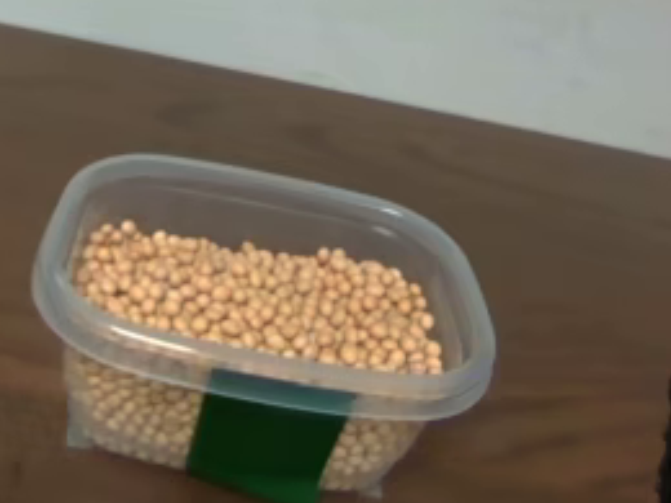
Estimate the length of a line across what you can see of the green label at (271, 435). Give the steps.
Real span ≈ 4.4 cm
Endpoints: (199, 415), (328, 452)
Span in the image = √((328 − 199)² + (452 − 415)²) = 134 px
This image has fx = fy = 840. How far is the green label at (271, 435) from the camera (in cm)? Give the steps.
Distance from the camera = focal length × real span / span in the image = 840 × 4.4 / 134 = 27.6 cm
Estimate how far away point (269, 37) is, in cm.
62.0
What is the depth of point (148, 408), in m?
0.27
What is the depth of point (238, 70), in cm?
62.9
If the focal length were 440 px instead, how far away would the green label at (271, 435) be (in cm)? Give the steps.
Distance from the camera = focal length × real span / span in the image = 440 × 4.4 / 134 = 14.4 cm
